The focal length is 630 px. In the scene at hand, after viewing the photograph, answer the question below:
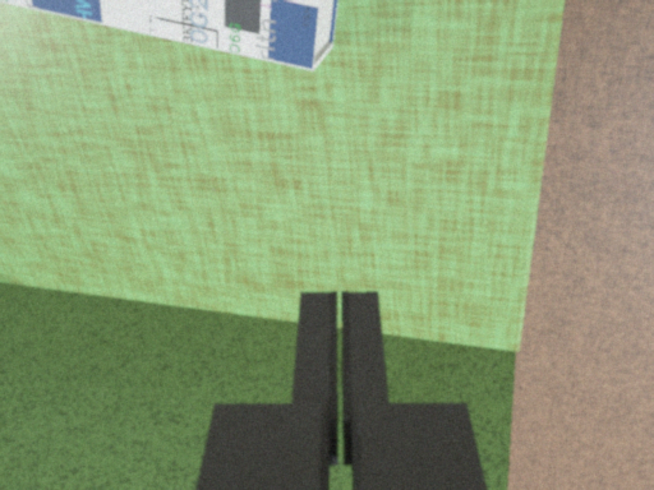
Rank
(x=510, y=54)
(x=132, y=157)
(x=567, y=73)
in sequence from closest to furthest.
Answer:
1. (x=510, y=54)
2. (x=132, y=157)
3. (x=567, y=73)

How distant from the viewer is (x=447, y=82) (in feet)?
0.929

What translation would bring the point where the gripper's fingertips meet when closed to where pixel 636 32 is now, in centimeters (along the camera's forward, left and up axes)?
(85.7, -47.6, 34.1)

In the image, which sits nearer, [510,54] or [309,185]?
[510,54]

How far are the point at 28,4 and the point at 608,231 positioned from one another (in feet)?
3.672

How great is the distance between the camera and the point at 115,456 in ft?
2.102

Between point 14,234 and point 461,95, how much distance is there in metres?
0.309

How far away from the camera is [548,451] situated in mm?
1568

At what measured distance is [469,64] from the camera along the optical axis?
27.6 centimetres

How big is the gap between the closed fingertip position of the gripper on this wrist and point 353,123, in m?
0.200

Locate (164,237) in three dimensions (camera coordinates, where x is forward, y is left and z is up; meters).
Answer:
(0.387, 0.100, 0.004)

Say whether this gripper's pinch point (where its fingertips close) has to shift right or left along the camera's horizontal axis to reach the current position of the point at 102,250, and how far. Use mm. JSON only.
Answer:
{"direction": "left", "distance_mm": 147}

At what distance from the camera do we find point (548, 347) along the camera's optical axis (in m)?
1.381

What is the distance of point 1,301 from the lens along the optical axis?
34.14 inches

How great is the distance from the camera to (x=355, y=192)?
330 millimetres

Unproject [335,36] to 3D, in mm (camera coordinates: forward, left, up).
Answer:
(285, -4, 94)

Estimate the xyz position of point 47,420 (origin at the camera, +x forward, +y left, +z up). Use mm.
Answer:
(686, 302, -190)

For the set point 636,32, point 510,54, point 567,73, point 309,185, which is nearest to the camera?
point 510,54

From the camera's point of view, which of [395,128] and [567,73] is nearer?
[395,128]

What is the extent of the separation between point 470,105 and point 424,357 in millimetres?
474

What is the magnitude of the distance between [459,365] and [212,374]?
27.8cm

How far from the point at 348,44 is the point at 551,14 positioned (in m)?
0.086

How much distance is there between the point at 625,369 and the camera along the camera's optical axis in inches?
53.45

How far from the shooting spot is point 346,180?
0.327 meters

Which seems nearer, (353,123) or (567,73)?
(353,123)

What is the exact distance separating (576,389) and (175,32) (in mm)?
1381
